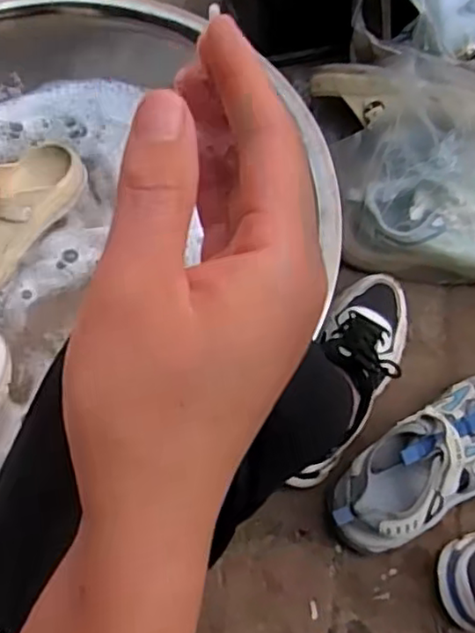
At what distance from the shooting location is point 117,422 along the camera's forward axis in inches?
6.66

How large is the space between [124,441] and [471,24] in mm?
799

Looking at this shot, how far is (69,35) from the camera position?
81.9 cm

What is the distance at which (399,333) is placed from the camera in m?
0.757

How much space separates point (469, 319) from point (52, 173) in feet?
1.752

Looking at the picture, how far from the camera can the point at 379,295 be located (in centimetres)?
76.9

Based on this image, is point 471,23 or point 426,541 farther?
point 471,23

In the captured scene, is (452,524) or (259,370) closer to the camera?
(259,370)

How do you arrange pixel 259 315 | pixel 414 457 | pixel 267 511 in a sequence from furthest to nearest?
pixel 267 511 → pixel 414 457 → pixel 259 315

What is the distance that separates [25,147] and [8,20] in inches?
6.06

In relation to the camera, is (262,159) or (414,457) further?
(414,457)

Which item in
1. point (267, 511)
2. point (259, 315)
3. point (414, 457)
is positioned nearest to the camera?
point (259, 315)

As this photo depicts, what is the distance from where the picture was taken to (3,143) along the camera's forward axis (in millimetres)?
849

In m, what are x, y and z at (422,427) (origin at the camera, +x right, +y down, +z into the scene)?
(0.188, 0.112, 0.674)

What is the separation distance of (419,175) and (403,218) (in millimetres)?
52

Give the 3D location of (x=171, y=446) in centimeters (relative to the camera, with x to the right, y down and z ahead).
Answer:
(-1.7, 3.4, 17.4)

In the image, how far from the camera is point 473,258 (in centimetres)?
77.3

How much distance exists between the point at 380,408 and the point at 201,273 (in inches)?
24.40

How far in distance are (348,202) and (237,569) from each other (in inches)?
16.57

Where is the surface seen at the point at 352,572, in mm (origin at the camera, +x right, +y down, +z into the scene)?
(120, 266, 704)

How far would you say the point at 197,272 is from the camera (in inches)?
7.26

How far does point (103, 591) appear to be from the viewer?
182mm

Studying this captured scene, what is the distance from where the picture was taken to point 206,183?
23.5 centimetres
